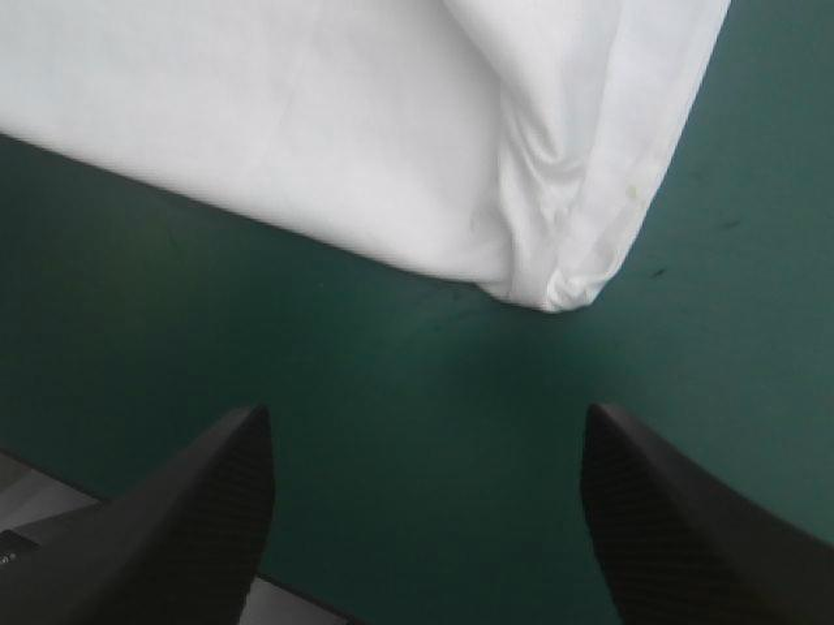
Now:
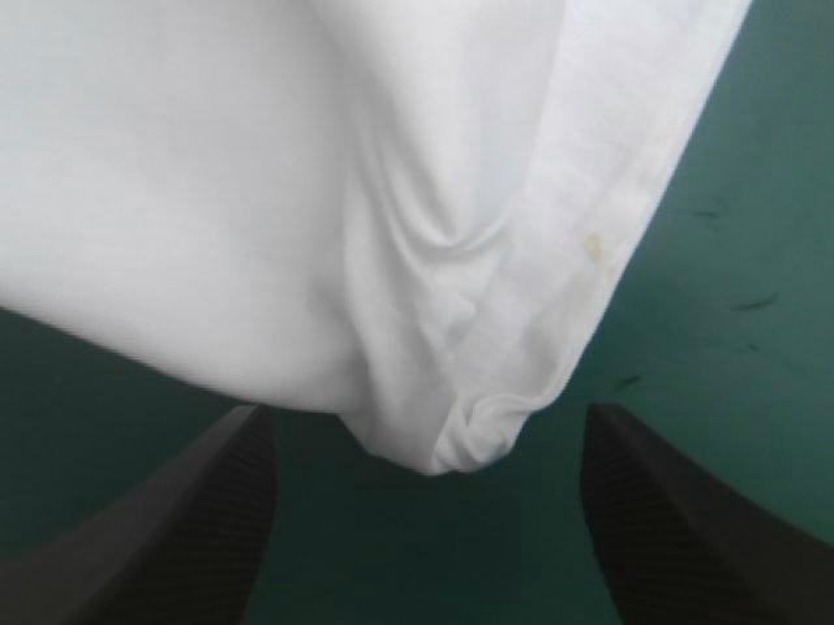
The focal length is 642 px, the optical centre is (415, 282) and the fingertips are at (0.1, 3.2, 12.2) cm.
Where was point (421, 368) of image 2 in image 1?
[541, 234]
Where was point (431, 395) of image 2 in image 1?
[547, 251]
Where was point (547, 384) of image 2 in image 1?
[609, 268]
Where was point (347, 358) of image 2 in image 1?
[500, 246]
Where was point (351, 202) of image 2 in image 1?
[502, 154]
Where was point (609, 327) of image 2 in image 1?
[642, 243]
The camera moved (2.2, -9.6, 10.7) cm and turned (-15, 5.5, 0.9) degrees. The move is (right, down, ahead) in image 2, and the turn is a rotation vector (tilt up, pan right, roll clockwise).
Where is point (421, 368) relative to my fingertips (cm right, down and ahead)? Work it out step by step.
Match in image 1: (541, 234)
Lens distortion: small
Corrected for the turn = (541, 234) rotated by (15, -5.5, -0.9) degrees = (481, 58)
Parallax in y = 58 - 368 = -310 px
Pixels from centre = 58 - 282 = -224 px
Depth = (focal length · move down - pixels from centre · move ahead) / parallax = (642 · (-9.6) - (-224) · 10.7) / (-310) = (-6163.2 - (-2396.8)) / (-310) = -3766.4 / (-310) = 12.1 cm
Right of the camera = (x - centre x) · depth / focal length = (421 - 415) · 12.1 / 642 = 0.1 cm
Down from the camera = (y - centre y) · depth / focal length = (368 - 282) · 12.1 / 642 = 1.6 cm
From the fingertips = (right, down, depth) - fingertips = (0.1, 1.6, 12.1) - (0.1, 3.2, 12.2) = (0.0, -1.6, -0.1) cm
Between the fingers? maybe
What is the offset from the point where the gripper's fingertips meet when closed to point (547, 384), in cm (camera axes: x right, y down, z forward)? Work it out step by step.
Match in image 1: (609, 268)
Lens distortion: small
Corrected for the turn = (609, 268) rotated by (15, -5.5, -0.9) degrees = (548, 95)
Parallax in y = 95 - 384 = -289 px
Pixels from centre = 95 - 282 = -187 px
Depth = (focal length · move down - pixels from centre · move ahead) / parallax = (642 · (-9.6) - (-187) · 10.7) / (-289) = (-6163.2 - (-2000.9)) / (-289) = -4162.3 / (-289) = 14.4 cm
Right of the camera = (x - centre x) · depth / focal length = (547 - 415) · 14.4 / 642 = 3.0 cm
Down from the camera = (y - centre y) · depth / focal length = (384 - 282) · 14.4 / 642 = 2.3 cm
From the fingertips = (right, down, depth) - fingertips = (3.0, 2.3, 14.4) - (0.1, 3.2, 12.2) = (2.9, -0.9, 2.2) cm
Between the fingers? no
